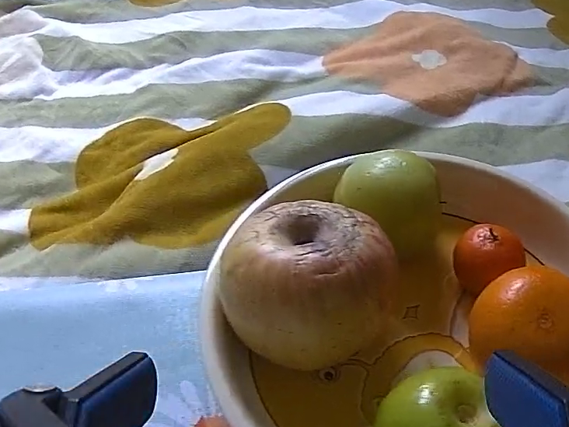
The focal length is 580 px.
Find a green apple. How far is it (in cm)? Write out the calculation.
Position in the image: (392, 185)
Opposite edges: (356, 159), (435, 228)
Size in pixels = √((435 - 356)² + (228 - 159)²) = 105 px
Actual size ≈ 5.2 cm
Distance = focal length · actual size / size in pixels = 580 · 5.2 / 105 = 28.7 cm
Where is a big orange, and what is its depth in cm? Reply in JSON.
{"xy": [534, 312], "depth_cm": 22.4}
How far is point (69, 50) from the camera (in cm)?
79.8
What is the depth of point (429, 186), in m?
0.278
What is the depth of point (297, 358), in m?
0.224
